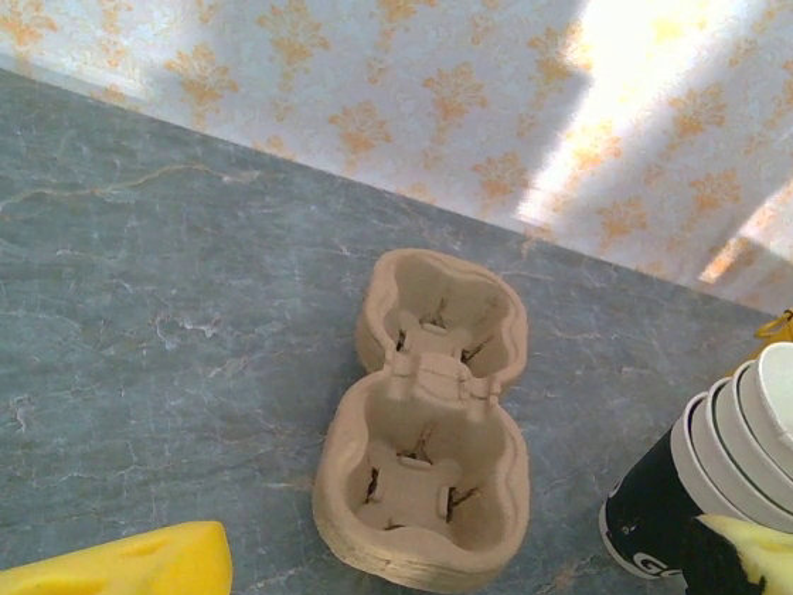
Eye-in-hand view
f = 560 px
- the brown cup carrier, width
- ~0.10 m
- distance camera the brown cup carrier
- ~0.31 m
